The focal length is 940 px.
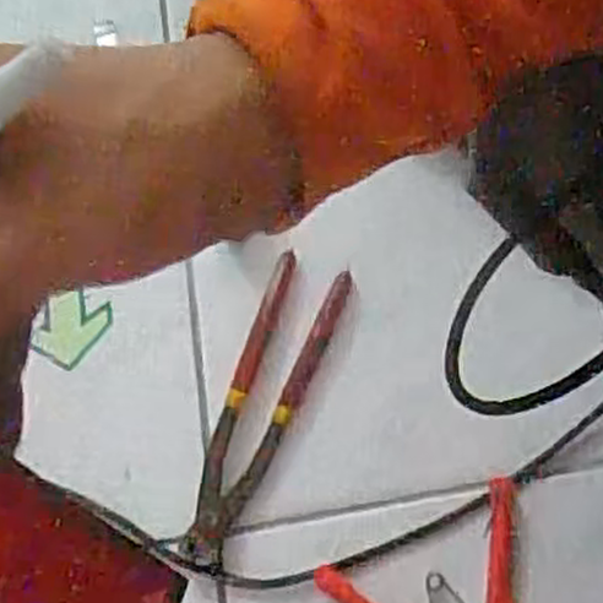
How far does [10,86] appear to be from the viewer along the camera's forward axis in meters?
0.20

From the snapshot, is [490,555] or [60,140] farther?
[490,555]

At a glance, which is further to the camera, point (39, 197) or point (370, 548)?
point (370, 548)

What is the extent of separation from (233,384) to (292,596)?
14.9 centimetres

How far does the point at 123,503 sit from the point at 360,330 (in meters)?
0.20

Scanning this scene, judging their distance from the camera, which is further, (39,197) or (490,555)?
(490,555)

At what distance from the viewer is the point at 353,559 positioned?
0.64 meters

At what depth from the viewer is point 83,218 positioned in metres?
0.23

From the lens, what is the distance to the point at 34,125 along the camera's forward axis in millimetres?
211

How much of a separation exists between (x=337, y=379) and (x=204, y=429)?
100 mm

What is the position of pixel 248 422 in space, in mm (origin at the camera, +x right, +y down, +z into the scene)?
(-36, 84, 676)

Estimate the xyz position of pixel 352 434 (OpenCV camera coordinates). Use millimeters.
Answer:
(37, 94, 676)

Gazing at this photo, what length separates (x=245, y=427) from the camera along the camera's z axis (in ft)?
2.21

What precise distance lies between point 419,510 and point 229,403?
0.15 metres

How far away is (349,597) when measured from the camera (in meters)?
0.63

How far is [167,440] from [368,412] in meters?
0.14

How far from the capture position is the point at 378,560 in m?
0.64

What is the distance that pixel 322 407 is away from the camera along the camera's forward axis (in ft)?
2.22

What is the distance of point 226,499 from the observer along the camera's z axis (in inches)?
26.07

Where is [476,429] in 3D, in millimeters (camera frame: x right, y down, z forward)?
(127, 92, 676)

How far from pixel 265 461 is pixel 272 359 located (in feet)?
0.23
